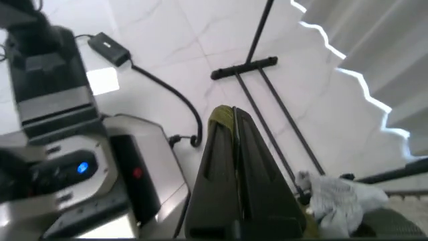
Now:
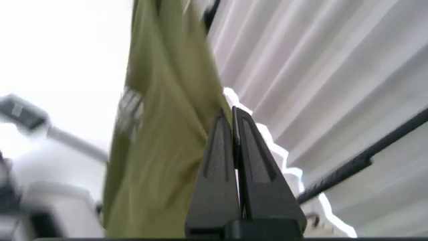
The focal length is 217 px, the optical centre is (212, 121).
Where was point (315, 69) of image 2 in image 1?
out of view
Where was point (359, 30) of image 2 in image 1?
out of view
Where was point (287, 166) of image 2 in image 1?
[388, 125]
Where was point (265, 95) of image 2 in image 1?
[372, 30]
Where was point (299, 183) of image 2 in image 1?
[404, 146]
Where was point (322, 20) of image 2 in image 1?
out of view
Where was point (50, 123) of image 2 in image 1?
[131, 61]
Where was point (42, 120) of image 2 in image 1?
[124, 58]
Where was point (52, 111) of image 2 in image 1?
[132, 49]
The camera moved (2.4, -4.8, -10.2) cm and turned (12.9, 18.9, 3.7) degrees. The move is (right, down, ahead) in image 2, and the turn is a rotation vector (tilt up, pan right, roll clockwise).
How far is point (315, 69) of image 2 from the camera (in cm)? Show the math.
Same point in image 1: out of view, so can't triangulate
Estimated depth ≈ 120.7 cm
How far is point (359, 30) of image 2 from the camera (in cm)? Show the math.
Same point in image 1: out of view, so can't triangulate
Estimated depth ≈ 100.3 cm
